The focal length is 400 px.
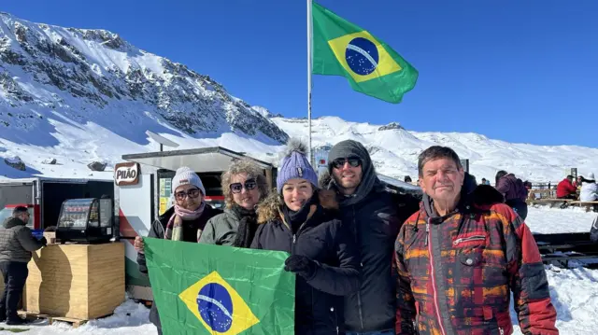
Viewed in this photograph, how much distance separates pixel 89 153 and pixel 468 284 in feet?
218

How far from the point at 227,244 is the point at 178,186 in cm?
66

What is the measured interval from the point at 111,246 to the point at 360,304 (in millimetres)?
4593

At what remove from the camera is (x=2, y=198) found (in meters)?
8.51

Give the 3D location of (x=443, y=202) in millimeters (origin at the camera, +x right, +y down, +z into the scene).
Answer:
(716, 176, 1985)

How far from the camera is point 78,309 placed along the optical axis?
5.32 m

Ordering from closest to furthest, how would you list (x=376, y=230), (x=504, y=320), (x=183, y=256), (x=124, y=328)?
(x=504, y=320) → (x=376, y=230) → (x=183, y=256) → (x=124, y=328)

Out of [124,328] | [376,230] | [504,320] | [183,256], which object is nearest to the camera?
[504,320]

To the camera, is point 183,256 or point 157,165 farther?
point 157,165

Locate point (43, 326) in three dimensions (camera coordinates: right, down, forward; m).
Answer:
(-3.45, 2.15, 5.41)

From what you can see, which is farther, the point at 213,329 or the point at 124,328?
the point at 124,328

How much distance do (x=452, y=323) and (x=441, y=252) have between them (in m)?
0.33

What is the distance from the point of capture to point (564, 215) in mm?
15398

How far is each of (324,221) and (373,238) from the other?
0.32 m

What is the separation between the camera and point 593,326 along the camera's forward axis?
14.9 ft

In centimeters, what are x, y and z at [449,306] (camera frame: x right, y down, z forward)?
(71, 66, 189)

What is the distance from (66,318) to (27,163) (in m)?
48.2

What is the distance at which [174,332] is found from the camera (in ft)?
8.72

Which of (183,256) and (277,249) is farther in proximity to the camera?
(183,256)

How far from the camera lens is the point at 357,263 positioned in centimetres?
202

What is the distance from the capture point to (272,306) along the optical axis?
220 centimetres

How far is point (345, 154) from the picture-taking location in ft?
7.52

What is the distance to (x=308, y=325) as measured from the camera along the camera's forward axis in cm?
207
